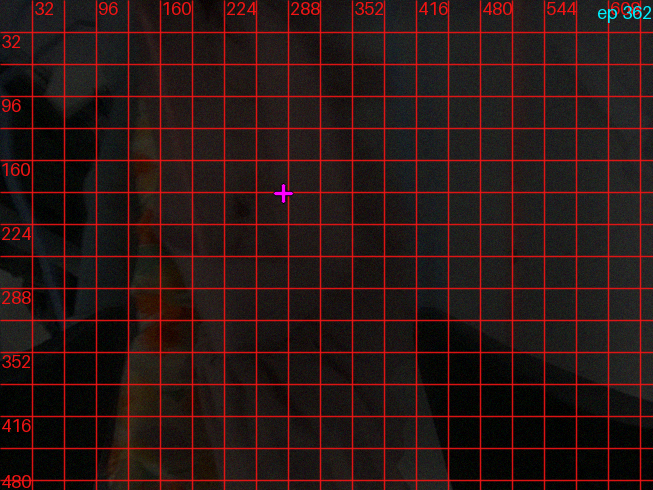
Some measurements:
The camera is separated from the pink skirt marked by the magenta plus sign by twenty-seven centimetres.
